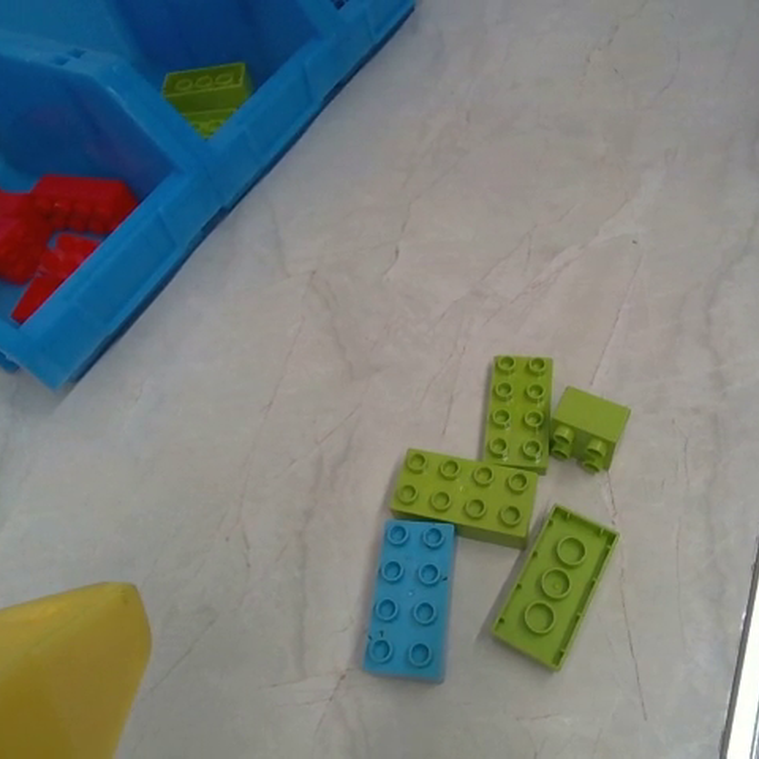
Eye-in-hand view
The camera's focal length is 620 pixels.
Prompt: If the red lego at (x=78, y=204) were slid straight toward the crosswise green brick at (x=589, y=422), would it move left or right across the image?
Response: right

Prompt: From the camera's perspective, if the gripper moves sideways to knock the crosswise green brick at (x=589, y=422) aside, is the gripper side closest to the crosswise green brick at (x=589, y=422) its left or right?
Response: right

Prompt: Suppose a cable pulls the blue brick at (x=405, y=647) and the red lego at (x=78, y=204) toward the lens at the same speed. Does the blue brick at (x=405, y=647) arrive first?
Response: yes

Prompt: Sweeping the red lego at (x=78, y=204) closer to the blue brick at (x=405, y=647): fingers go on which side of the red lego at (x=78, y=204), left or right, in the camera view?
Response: left

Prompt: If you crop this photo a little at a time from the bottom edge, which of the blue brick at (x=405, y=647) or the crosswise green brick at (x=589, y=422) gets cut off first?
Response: the blue brick

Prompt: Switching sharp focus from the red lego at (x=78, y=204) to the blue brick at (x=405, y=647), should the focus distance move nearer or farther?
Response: nearer

